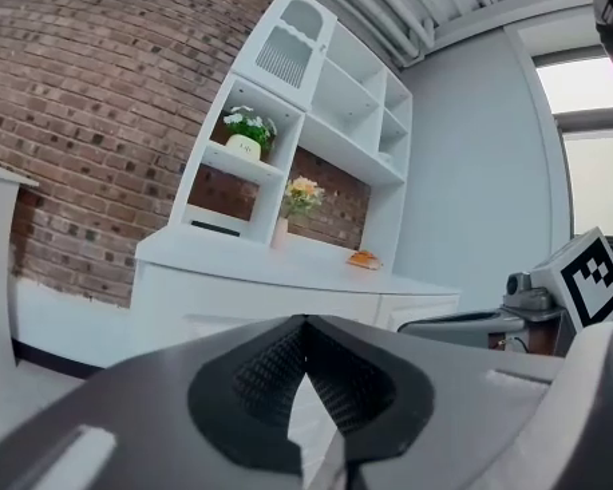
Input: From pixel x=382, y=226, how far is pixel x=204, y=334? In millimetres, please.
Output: Approx. 1065 mm.
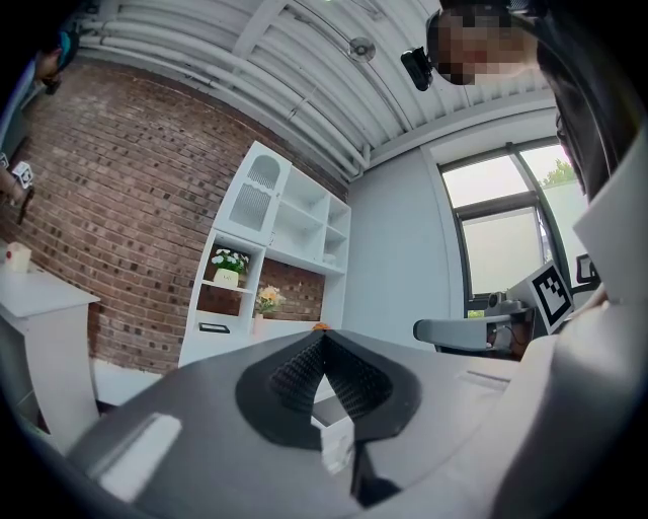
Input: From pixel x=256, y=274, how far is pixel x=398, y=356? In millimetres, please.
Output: Approx. 815 mm.
